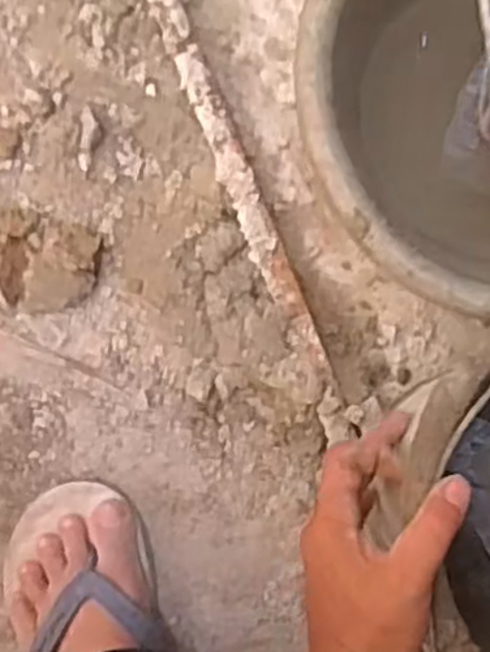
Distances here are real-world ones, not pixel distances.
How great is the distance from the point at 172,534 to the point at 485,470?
252 millimetres

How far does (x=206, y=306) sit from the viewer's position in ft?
2.13

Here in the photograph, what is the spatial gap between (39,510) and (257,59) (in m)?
0.37

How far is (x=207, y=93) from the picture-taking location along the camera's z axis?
620 millimetres

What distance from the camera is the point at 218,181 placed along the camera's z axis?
618 mm

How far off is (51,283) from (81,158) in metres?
0.10

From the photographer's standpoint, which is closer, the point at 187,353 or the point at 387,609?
the point at 387,609

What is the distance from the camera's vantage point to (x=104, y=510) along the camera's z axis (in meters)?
0.65

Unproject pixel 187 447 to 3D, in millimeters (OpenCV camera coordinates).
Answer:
(-44, 96, 676)

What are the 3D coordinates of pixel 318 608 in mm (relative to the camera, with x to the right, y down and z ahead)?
(39, 152, 447)

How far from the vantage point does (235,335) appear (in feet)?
2.05

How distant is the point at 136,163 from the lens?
660mm

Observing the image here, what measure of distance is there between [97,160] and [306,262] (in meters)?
0.17

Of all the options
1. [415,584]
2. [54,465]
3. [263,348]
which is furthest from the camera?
[54,465]

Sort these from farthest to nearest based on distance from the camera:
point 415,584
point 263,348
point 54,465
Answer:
1. point 54,465
2. point 263,348
3. point 415,584

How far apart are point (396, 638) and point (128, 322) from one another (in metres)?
0.34

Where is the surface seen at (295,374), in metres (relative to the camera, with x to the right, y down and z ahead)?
(0.037, 0.036, 0.617)

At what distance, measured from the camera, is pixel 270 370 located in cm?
61.9

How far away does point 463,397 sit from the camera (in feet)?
1.43

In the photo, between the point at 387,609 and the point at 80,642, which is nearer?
the point at 387,609

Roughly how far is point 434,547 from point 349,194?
0.657 feet

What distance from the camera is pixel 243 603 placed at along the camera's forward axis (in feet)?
2.20

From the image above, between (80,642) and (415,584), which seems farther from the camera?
(80,642)
